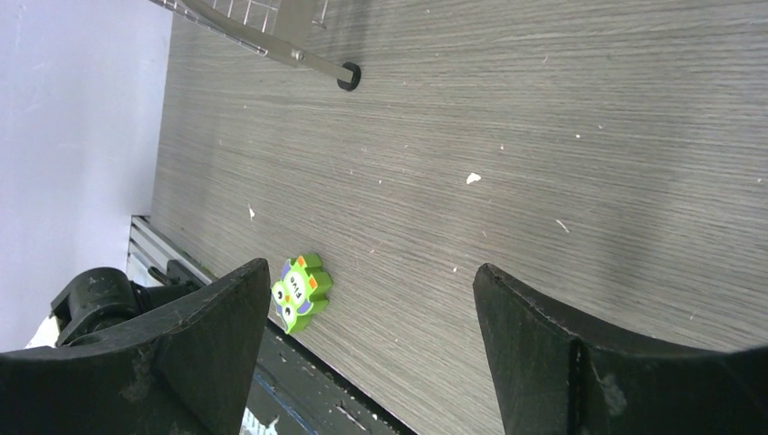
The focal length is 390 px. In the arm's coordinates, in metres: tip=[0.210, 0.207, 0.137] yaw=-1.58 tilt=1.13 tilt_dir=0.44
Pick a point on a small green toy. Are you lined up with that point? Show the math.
Small green toy: at (302, 285)
Going straight down, the gripper lands at: (511, 263)
Offset right in the image ≈ -0.186 m
Offset up in the image ≈ -0.024 m
Image right, in the arm's axes = (cos(yaw), sin(yaw)) = (cos(-1.58), sin(-1.58)) = (-0.009, -1.000)
Image up, in the arm's axes = (-sin(yaw), cos(yaw)) = (1.000, -0.009)
Move = offset right × image right + offset up × image up = -0.186 × (-0.009, -1.000) + (-0.024) × (1.000, -0.009) = (-0.022, 0.186) m
Target = tip + move = (0.210, 0.207) + (-0.022, 0.186) = (0.188, 0.393) m
Distance to move = √((-0.022)² + 0.186²) = 0.187 m
Lined up (within 0.02 m)? 0.187 ≥ 0.02, so no
